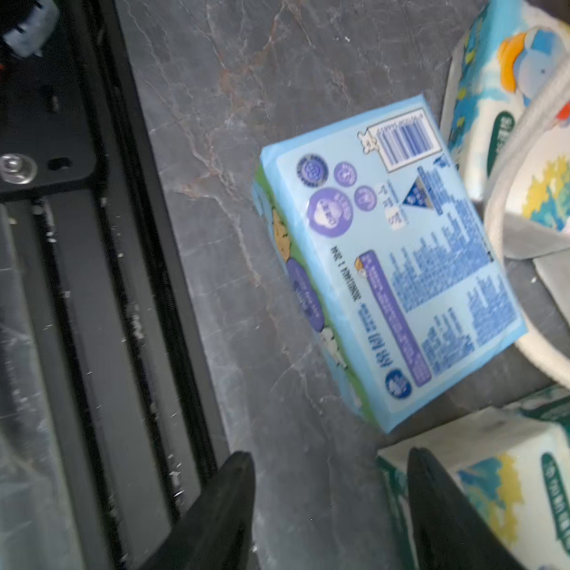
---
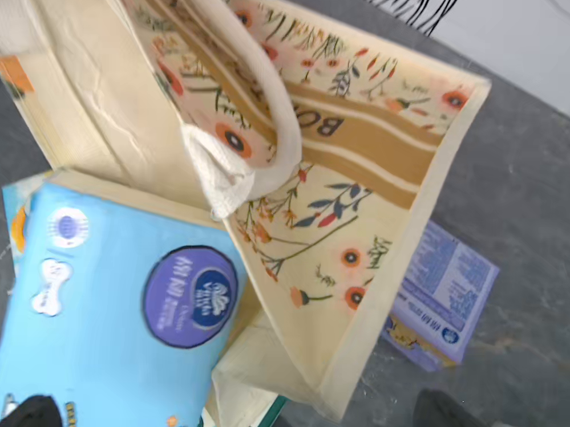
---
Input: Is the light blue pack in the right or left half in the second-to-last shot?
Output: Right.
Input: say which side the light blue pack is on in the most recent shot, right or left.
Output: Left.
